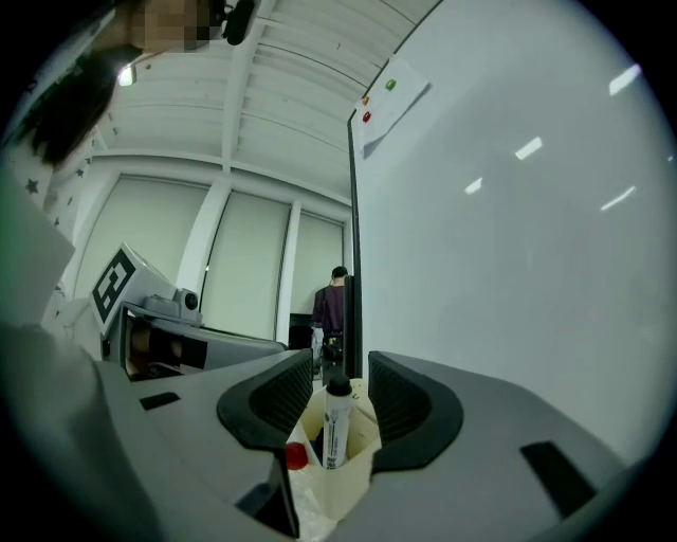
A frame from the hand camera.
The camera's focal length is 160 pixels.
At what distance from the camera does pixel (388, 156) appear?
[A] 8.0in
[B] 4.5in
[A] 8.0in

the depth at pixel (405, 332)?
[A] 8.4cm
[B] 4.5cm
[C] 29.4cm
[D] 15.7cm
[D] 15.7cm

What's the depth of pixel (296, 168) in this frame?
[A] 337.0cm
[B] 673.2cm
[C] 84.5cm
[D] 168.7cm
[D] 168.7cm

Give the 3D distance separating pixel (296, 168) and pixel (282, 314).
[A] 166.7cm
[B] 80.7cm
[A] 166.7cm

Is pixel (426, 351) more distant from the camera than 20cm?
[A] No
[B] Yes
[A] No

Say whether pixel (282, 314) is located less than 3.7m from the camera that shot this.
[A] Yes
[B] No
[A] Yes

